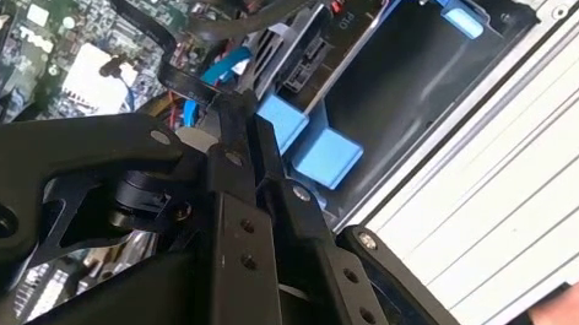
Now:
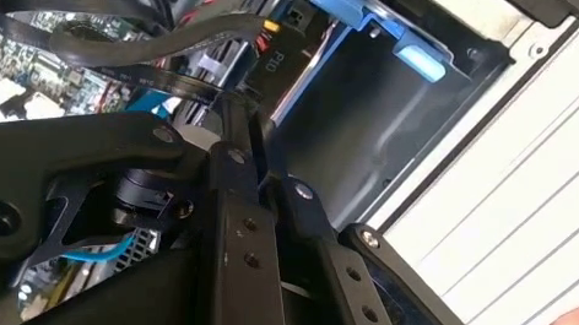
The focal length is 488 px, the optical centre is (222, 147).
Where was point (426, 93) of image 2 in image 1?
[466, 49]
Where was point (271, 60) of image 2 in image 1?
[343, 19]
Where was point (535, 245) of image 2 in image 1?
[556, 205]
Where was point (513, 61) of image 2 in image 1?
[538, 21]
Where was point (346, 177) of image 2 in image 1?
[393, 123]
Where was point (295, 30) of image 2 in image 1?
out of view
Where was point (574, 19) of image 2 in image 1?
out of view
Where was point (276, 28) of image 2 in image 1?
out of view
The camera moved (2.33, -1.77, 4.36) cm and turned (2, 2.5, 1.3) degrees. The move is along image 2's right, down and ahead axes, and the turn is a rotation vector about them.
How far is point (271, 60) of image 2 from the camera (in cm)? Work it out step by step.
Match in image 1: (343, 19)
Lens distortion: small
Corrected for the turn = (343, 19) rotated by (-2, -2.5, -1.3) degrees = (317, 36)
Shift in x = 317 − 271 = 46 px
Pixels from centre = 317 − 222 = 95 px
Depth = (focal length × move right − pixels from centre × move ahead) / shift = (488 × 2.33 − 95 × 4.36) / 46 = (1137.04 − 414.2) / 46 = 722.84 / 46 = 15.7 cm
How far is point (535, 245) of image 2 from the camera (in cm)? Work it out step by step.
Match in image 1: (556, 205)
Lens distortion: small
Corrected for the turn = (556, 205) rotated by (-2, -2.5, -1.3) degrees = (528, 213)
Shift in y = 213 − 245 = -32 px
Pixels from centre = 213 − 147 = 66 px
Depth = (focal length × move down − pixels from centre × move ahead) / shift = (488 × (-1.77) − 66 × 4.36) / (-32) = (-863.76 − 287.76) / (-32) = -1151.52 / (-32) = 36.0 cm
